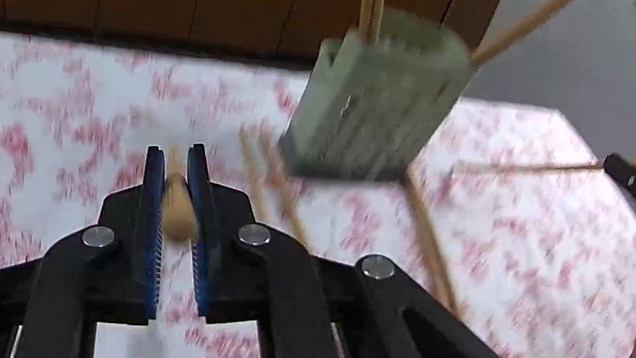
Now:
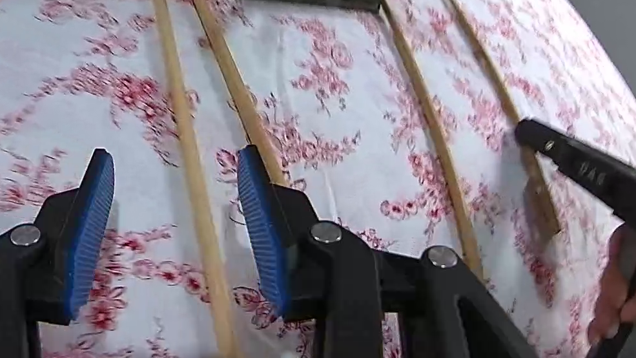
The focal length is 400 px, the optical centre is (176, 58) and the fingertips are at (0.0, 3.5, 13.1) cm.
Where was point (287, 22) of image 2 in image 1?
[338, 198]
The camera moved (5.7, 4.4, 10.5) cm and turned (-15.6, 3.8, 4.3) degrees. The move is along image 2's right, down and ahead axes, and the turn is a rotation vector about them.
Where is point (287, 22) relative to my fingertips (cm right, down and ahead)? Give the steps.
Match in image 1: (338, 198)
Lens distortion: too large to triangulate
Estimated depth ~ 23.6 cm
Right of the camera ~ 6.8 cm
Down from the camera ~ -2.2 cm
From the fingertips = (right, down, depth) - fingertips = (6.8, -2.2, 23.6) - (0.0, 3.5, 13.1) = (6.8, -5.7, 10.5) cm
Between the fingers? no
